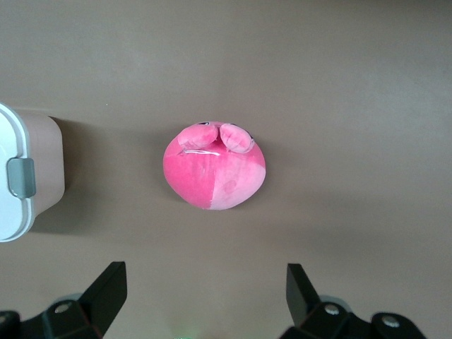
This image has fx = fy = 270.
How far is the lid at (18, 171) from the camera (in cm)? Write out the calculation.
Actual size ≈ 21.1 cm
Endpoints: (18, 115), (18, 237)
Size in the image = 237 − 115 = 122 px
Distance = focal length × actual size ÷ size in the image = 270 × 21.1 ÷ 122 = 46.7 cm
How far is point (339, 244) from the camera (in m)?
0.606
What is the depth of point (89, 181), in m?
0.593
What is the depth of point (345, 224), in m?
0.597
